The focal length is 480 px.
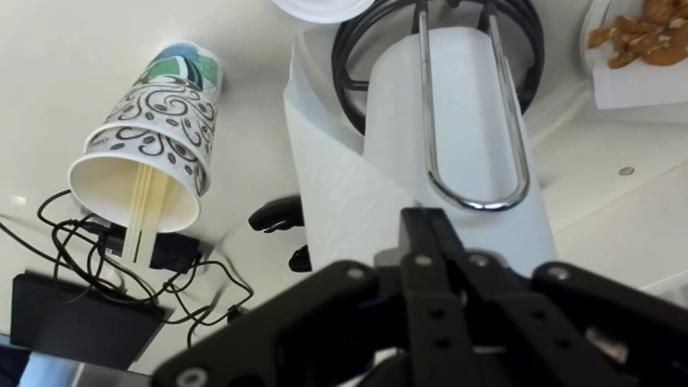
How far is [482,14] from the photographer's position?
329 mm

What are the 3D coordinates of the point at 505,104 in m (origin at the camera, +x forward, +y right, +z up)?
(0.288, 0.095, 0.053)

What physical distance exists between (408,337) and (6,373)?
117.6cm

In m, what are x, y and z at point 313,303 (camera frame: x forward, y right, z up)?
(0.108, -0.007, -0.025)

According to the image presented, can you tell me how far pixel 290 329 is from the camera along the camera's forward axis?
0.099 meters

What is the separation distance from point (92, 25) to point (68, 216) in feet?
1.003

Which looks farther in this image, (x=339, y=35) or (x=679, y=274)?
(x=679, y=274)

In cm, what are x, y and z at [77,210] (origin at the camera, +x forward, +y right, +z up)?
(59.3, -33.1, -2.2)

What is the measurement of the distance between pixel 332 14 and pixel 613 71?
8.42 inches

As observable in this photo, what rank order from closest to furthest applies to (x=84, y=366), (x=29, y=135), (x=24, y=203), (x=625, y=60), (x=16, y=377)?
1. (x=625, y=60)
2. (x=29, y=135)
3. (x=24, y=203)
4. (x=16, y=377)
5. (x=84, y=366)

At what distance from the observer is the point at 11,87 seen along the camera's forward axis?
1.464ft

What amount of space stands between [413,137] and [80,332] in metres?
0.868

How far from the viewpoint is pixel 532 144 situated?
45.6cm

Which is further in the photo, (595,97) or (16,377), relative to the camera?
(16,377)

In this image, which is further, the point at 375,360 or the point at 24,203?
the point at 24,203

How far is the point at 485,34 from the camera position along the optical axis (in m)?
0.318

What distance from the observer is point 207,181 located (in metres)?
0.353

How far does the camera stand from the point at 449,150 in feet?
0.878

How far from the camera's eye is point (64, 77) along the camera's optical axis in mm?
433

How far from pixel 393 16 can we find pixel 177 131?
0.176m

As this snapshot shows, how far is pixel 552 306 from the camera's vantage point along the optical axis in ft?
0.333

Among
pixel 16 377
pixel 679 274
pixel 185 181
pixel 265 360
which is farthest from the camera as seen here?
pixel 16 377

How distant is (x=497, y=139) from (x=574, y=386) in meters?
0.212
